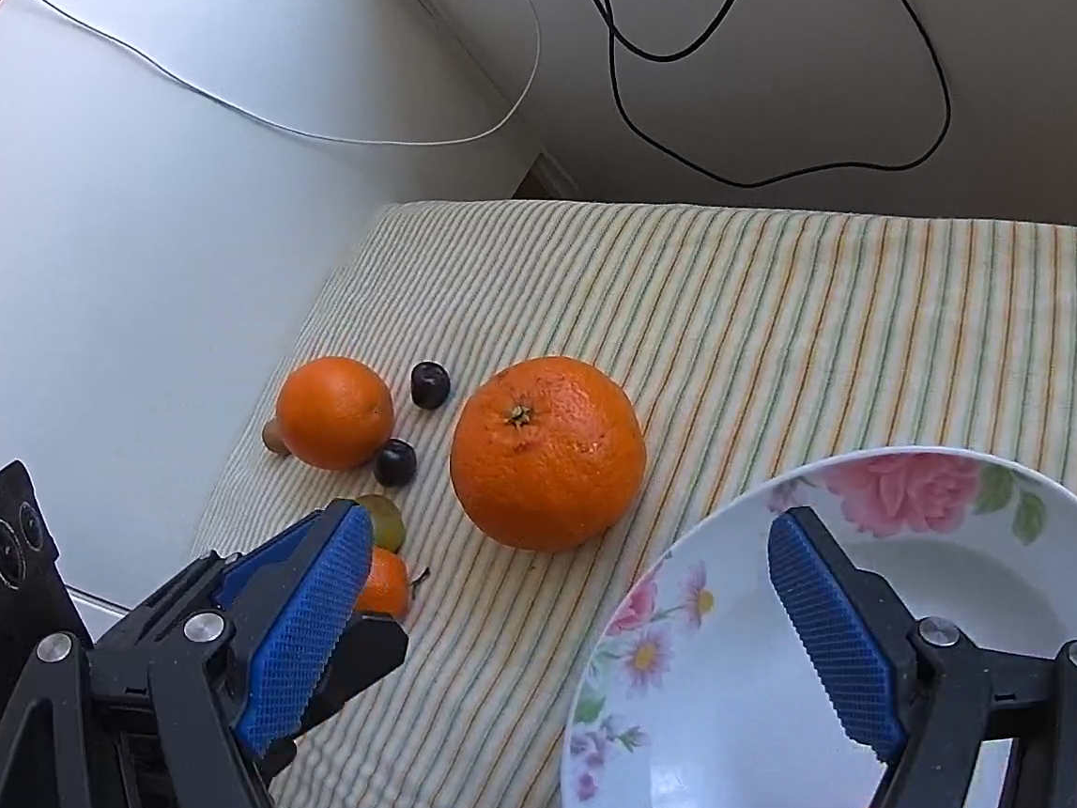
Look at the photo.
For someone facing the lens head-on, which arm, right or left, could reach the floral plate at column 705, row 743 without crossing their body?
Left
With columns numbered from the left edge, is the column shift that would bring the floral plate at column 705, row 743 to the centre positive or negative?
Negative
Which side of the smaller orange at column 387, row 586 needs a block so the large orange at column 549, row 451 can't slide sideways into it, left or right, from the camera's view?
Right
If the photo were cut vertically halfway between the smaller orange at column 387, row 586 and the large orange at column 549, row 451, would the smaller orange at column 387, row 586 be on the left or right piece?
Left
